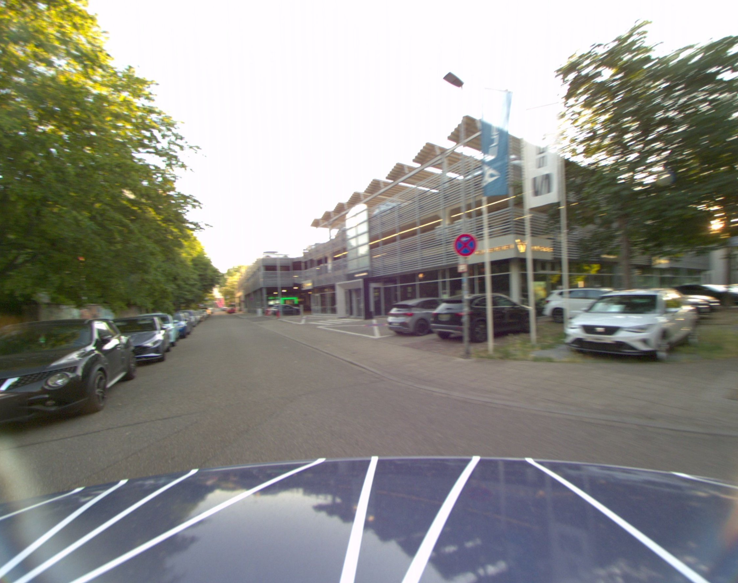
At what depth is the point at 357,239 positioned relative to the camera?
987 inches

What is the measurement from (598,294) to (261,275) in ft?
162

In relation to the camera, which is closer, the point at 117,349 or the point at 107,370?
the point at 107,370

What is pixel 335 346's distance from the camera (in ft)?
39.8

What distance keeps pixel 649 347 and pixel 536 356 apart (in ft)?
8.30

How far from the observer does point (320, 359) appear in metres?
9.41

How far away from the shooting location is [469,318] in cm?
950

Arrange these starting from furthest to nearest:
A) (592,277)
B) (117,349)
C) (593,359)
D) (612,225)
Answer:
(592,277) → (612,225) → (593,359) → (117,349)

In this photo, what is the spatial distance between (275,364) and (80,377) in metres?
4.57

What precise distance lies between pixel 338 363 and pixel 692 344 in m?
9.14

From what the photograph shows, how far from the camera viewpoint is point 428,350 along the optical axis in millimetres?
9603

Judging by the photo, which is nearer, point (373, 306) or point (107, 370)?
point (107, 370)

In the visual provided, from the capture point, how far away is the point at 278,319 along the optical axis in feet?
113

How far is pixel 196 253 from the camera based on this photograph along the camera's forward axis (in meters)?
49.4

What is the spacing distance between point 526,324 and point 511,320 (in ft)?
2.80

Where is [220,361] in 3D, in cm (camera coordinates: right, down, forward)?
(-482, 227, 971)

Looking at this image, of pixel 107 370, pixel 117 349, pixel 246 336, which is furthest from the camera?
pixel 246 336

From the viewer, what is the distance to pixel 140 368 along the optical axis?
916cm

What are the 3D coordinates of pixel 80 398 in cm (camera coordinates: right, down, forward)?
(-432, 161, 451)

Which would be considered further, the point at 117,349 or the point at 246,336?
the point at 246,336

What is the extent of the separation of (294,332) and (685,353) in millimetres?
17050

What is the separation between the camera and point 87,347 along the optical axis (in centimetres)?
609

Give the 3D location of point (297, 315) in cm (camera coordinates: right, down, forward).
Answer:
(-919, 315, 3851)
